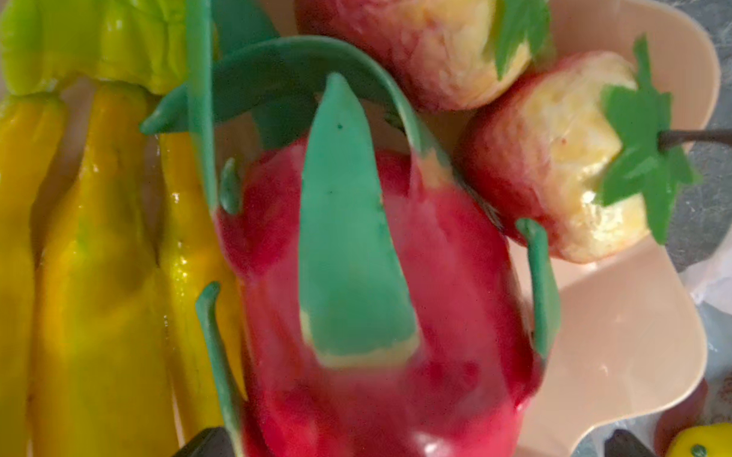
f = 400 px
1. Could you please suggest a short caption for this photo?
Colourful fruit on a plate
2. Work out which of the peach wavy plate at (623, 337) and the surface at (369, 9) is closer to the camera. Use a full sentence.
Between the peach wavy plate at (623, 337) and the surface at (369, 9), the one that comes first in depth is the surface at (369, 9).
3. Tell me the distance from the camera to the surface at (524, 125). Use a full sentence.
In camera coordinates, the surface at (524, 125) has a depth of 10.9 centimetres.
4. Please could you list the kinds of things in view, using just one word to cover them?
Fruit
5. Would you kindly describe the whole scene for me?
Several shiny fruits, which look artificial, sit close together on a pale plate with a curvy edge. A red one with green leaf-like flaps is in the middle, with long yellow pieces to the left and two round, mottled ones at the upper right. A grey surface shows at the right, along with part of a small yellow object in the lower corner.
